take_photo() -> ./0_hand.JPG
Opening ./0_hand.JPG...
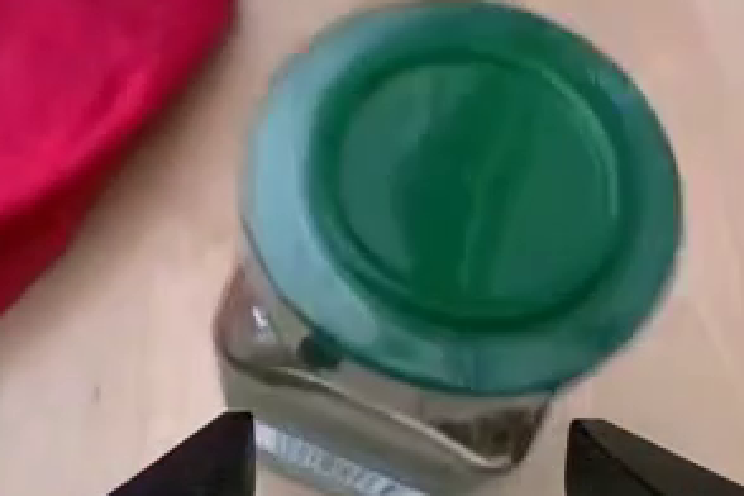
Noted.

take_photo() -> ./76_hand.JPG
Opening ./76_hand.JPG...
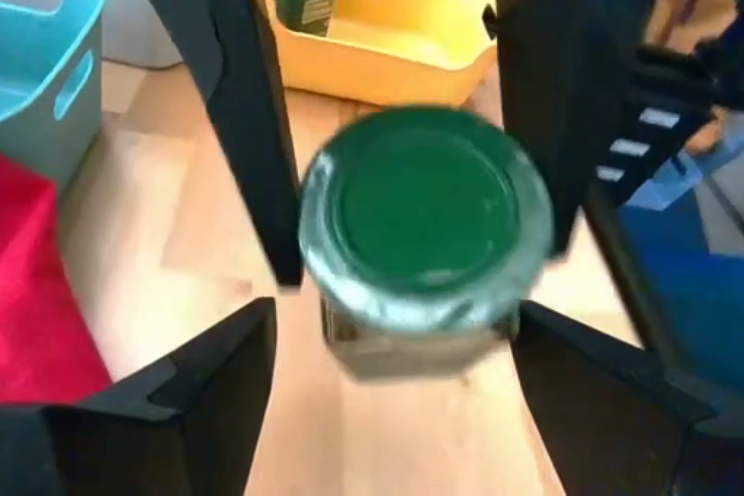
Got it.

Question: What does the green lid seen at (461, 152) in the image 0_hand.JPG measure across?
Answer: 43 millimetres

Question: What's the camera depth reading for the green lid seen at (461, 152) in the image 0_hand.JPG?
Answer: 82 millimetres

